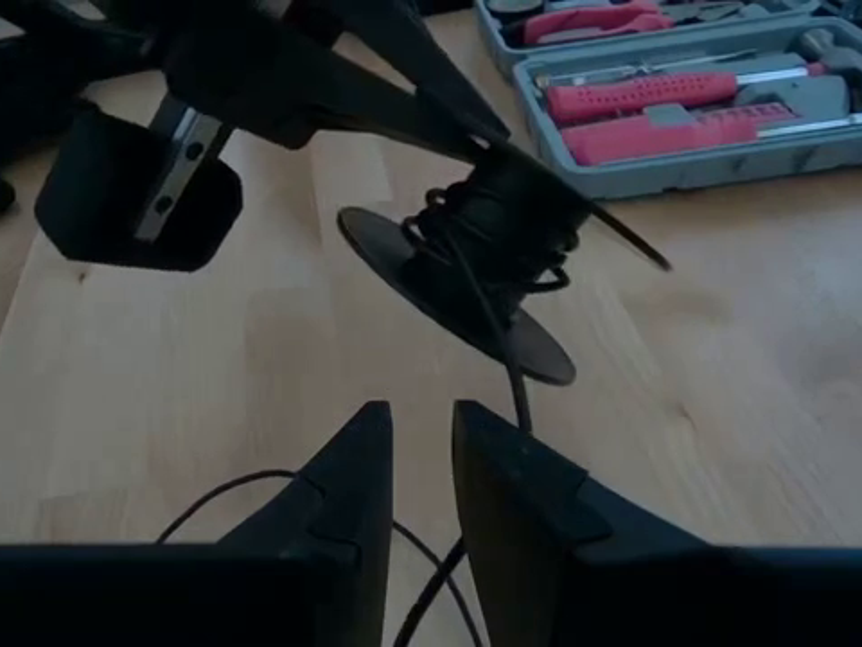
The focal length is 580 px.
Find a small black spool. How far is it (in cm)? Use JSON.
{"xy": [507, 216], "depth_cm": 13.0}
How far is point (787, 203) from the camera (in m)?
0.29
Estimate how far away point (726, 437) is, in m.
0.22
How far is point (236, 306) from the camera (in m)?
0.29
